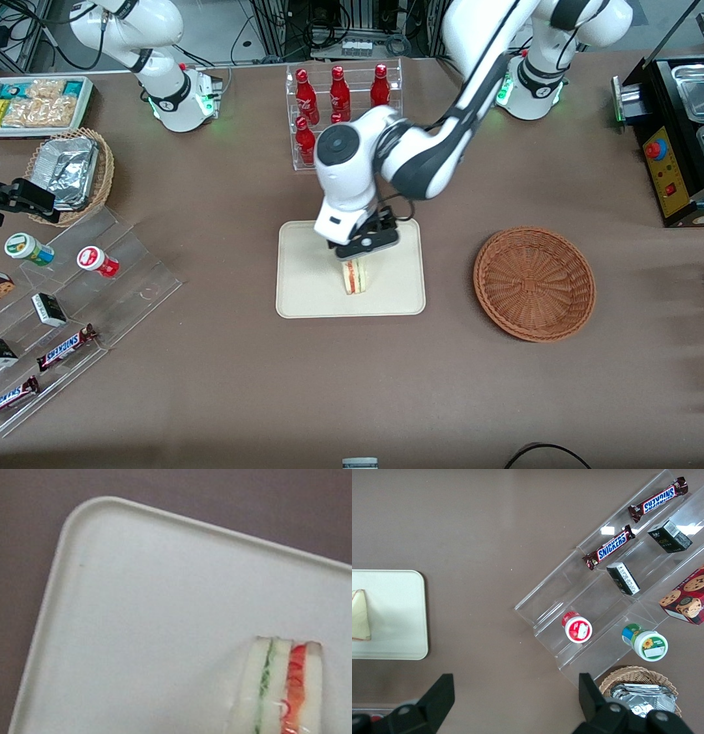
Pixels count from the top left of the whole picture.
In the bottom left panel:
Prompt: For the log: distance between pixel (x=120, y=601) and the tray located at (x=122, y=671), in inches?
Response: Around 2.0 in, point to point.

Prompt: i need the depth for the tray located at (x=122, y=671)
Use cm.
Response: That's 35.0 cm.

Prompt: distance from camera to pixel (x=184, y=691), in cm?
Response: Depth: 34.2 cm.

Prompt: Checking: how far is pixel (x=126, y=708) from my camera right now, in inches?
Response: Approximately 13.7 in.

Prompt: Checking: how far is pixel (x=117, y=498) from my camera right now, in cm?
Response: 34.9 cm from the camera.

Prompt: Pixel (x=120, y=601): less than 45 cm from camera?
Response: yes

